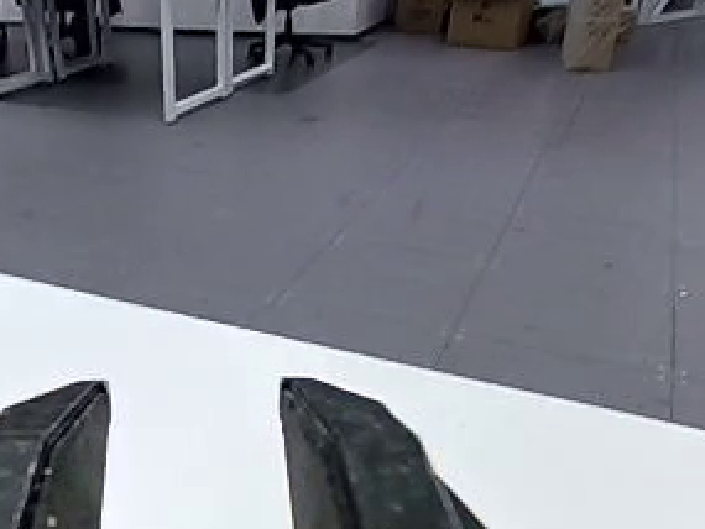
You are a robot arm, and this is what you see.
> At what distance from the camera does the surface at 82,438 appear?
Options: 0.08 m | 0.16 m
0.08 m
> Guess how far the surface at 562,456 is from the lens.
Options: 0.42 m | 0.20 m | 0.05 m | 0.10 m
0.42 m
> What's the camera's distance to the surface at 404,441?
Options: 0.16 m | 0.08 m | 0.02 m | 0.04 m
0.08 m
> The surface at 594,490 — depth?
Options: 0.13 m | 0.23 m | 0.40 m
0.40 m
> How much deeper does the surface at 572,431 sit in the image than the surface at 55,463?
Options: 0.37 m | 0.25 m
0.37 m
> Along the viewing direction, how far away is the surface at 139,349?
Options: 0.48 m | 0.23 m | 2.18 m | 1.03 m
0.48 m
